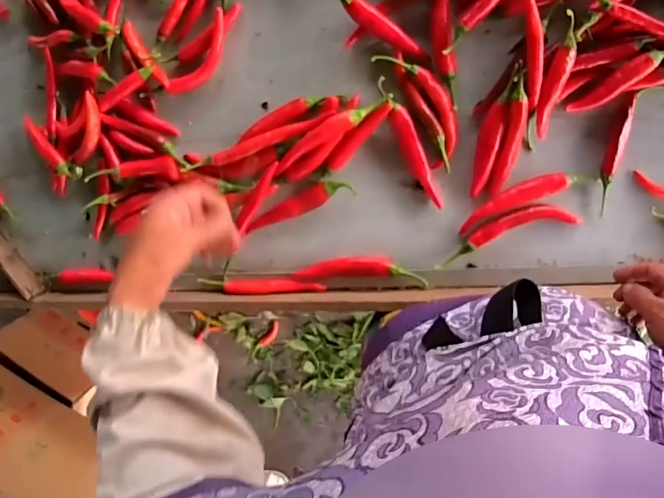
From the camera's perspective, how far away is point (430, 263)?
57.2 cm

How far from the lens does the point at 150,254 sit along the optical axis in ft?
1.425

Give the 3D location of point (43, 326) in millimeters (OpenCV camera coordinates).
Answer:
(-805, 208, 1220)

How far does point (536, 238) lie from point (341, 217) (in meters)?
0.226

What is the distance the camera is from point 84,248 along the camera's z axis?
2.240 ft

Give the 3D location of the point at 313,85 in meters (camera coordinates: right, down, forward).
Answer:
(-0.022, -0.190, 0.561)

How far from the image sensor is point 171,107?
0.599 metres

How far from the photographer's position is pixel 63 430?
0.929 meters

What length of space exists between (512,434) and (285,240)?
41.5cm

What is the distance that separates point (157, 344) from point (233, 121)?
0.298m

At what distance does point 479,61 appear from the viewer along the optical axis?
1.699 ft

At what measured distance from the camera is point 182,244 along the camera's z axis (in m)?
0.455

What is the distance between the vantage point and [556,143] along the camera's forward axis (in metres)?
0.512

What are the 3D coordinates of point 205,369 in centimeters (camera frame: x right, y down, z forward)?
(-11.8, 11.2, 44.6)

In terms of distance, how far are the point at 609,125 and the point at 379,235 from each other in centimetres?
30.0

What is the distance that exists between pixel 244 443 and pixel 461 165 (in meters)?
0.367

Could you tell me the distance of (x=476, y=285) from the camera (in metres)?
0.581
